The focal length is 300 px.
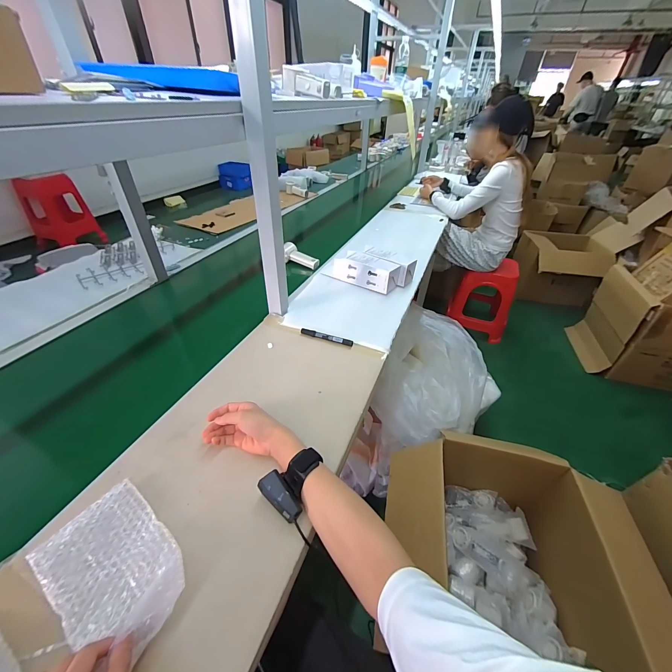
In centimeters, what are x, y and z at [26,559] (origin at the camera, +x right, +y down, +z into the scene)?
(-39.2, 28.3, 37.9)

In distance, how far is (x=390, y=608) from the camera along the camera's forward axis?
0.965 feet

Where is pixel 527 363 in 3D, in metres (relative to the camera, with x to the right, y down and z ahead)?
(1.112, 0.161, 1.739)

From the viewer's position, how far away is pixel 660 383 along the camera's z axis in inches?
63.07

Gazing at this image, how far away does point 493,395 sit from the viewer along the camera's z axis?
1.195m

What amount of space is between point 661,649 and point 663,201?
233.6 centimetres

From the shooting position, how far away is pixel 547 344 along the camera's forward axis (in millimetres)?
1856

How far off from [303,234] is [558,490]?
64.76 inches

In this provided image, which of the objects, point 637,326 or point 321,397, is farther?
point 637,326

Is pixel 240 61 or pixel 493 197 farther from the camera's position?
pixel 493 197

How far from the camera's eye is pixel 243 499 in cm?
44.6

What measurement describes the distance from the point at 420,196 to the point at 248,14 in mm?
1386

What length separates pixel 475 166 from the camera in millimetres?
2401

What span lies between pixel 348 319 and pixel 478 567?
30.74 inches

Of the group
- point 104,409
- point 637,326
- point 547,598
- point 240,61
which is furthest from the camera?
point 637,326

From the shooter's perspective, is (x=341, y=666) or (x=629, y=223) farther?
(x=629, y=223)

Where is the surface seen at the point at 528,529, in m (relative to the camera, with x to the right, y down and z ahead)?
(0.589, 0.594, 0.918)

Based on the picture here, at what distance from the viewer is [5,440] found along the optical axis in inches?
20.68

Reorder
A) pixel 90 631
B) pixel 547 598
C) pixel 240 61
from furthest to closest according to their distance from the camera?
pixel 547 598, pixel 240 61, pixel 90 631

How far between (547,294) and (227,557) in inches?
96.19

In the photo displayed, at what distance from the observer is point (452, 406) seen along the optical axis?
3.433 ft

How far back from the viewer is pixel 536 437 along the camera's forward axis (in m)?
1.339

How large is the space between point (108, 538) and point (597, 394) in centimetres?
186.5
